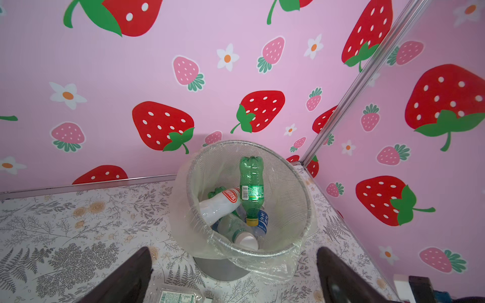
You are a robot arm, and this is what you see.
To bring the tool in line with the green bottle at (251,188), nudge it right.
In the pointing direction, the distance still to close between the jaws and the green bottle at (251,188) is 285 mm.
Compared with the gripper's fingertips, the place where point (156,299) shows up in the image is lower.
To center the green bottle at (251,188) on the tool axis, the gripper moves 43 mm to the right and 163 mm down.
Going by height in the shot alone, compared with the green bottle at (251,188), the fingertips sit lower.
